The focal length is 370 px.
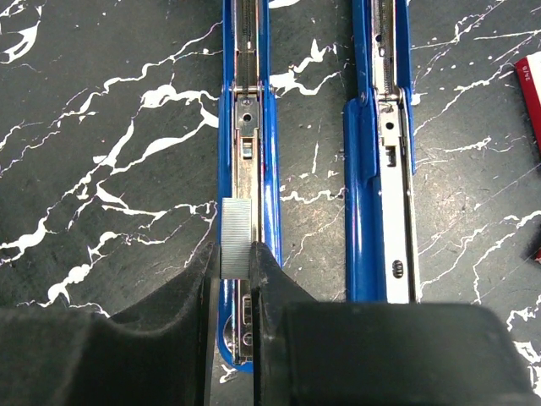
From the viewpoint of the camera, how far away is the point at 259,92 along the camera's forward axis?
0.185 m

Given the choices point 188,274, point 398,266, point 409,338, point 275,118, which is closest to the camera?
point 409,338

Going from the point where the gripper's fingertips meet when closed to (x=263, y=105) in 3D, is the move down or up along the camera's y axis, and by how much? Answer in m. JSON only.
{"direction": "up", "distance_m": 0.068}

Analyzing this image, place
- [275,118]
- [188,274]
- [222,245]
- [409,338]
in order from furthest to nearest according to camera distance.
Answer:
[275,118] > [222,245] > [188,274] > [409,338]

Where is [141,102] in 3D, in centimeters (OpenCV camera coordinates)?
(-7.5, -5.8, 21.0)

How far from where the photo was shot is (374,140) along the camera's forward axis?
183 millimetres

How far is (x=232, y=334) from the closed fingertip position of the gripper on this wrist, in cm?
6.4

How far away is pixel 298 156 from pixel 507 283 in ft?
0.447

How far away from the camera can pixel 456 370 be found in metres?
0.031

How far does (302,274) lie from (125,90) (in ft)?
0.480

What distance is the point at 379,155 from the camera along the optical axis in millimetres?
183

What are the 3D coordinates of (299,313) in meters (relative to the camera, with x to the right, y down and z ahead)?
(0.003, 0.010, 0.034)

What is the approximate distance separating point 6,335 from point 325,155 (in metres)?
0.191

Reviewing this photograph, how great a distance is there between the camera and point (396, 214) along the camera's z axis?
0.596ft

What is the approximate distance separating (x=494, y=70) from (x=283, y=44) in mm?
123

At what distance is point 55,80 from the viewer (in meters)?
0.209

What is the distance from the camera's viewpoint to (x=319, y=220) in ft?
0.680

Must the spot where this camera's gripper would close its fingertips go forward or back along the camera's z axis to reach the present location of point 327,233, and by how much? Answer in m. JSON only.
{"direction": "forward", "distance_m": 0.058}

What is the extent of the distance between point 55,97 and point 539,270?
29.3cm

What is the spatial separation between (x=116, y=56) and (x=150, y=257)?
11.9 cm

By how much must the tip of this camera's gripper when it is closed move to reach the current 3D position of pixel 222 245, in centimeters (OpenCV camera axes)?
(-0.5, -0.2, 0.1)

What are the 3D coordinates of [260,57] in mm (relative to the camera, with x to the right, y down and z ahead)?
(-5, -76, 191)

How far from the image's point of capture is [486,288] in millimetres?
207

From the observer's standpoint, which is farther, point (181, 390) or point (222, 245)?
point (222, 245)

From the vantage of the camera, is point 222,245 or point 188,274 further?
point 222,245

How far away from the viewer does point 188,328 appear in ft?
0.232

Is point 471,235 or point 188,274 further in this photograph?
point 471,235
